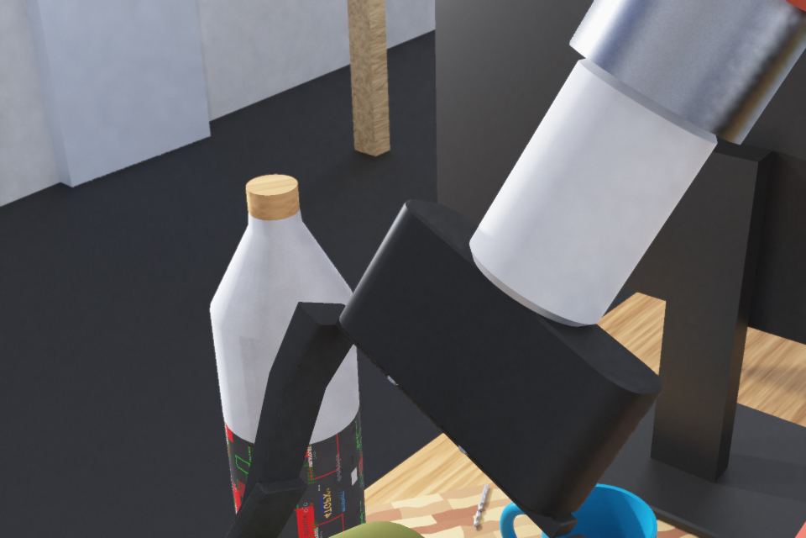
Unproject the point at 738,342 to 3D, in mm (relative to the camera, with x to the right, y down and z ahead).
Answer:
(246, 54, 800)

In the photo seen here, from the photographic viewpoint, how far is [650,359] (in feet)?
3.376

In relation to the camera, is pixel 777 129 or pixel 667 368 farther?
pixel 667 368

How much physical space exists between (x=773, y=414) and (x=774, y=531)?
0.550 feet

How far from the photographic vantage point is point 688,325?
0.810 metres

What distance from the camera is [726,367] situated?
803 mm

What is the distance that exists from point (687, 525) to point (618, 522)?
0.088 meters

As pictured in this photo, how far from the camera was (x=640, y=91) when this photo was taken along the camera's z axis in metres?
0.286

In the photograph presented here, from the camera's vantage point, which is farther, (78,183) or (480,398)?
(78,183)

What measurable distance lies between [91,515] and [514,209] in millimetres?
2045

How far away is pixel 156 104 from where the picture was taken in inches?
149.72

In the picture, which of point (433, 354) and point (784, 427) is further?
point (784, 427)

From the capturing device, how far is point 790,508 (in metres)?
0.823

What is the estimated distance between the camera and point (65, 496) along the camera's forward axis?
2236mm

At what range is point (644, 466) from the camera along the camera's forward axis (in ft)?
2.863

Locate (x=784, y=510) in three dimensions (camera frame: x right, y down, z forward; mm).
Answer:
(288, 182, 822)

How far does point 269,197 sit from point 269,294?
0.056 metres

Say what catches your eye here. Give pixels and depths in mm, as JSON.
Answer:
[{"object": "bottle", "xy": [253, 343], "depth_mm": 636}]
